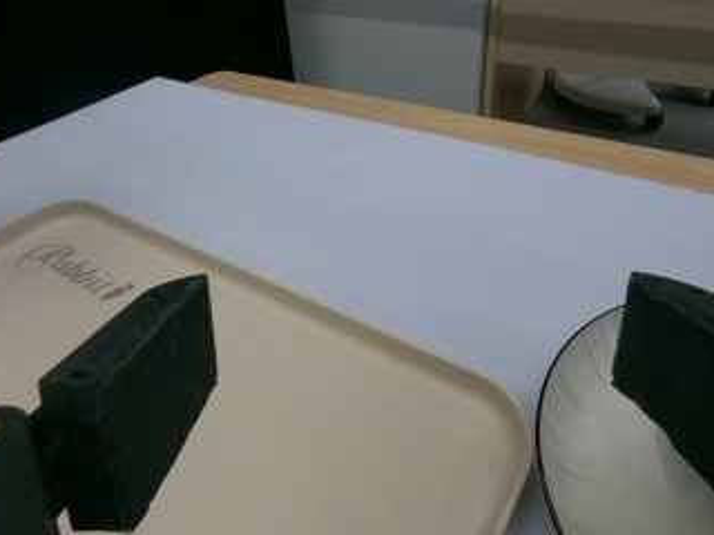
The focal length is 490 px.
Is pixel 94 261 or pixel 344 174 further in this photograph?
pixel 344 174

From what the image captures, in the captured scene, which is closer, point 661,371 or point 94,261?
point 661,371

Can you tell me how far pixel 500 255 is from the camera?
298 mm

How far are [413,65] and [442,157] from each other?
1185mm

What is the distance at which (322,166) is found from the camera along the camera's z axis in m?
0.405

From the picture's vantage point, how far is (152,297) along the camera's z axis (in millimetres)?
83

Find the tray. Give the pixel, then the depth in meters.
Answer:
(324,424), 0.218 meters

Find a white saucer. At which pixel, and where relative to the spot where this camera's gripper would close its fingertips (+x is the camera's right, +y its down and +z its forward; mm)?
[590,444], offset (78, 62, 71)

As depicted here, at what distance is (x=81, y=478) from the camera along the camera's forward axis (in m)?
0.063

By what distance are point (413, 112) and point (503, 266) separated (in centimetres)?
28.0

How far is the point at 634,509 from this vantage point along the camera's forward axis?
6.58 inches

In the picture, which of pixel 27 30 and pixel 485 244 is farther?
pixel 27 30

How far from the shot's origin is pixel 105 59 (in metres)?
0.999

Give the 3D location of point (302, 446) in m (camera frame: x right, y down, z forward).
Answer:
(-0.024, 0.078, 0.211)

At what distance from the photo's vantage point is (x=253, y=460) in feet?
0.683

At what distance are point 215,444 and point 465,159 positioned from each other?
28.8 cm

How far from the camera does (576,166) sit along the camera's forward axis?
372 millimetres

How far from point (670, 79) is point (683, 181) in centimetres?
100.0

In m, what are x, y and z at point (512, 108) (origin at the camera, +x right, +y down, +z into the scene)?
(0.517, -0.532, 1.595)
